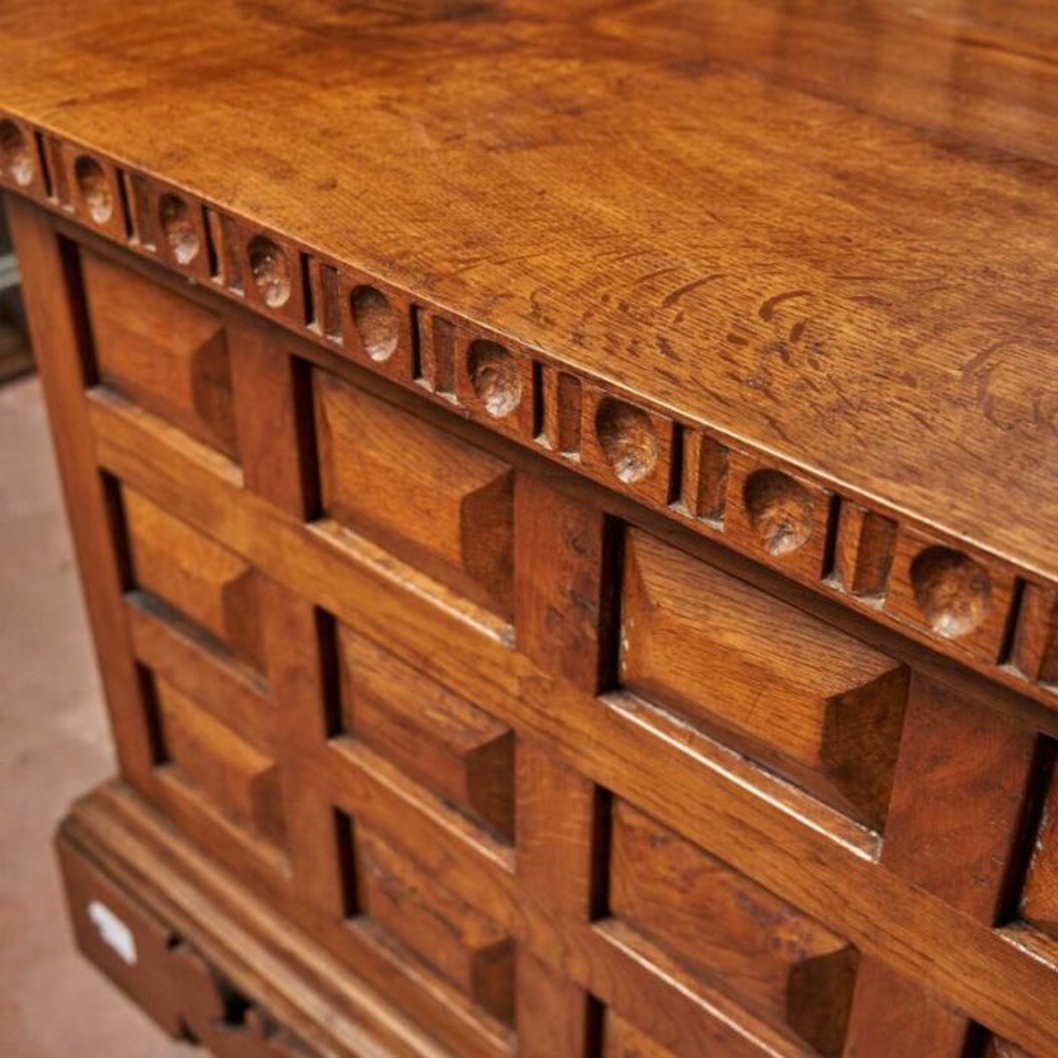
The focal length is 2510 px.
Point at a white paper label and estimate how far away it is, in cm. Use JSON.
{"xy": [114, 931], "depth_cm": 129.3}
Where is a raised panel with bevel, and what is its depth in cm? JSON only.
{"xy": [762, 676], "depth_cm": 82.1}
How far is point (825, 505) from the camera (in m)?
0.72
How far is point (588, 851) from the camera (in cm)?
93.3
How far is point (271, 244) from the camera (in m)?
0.85
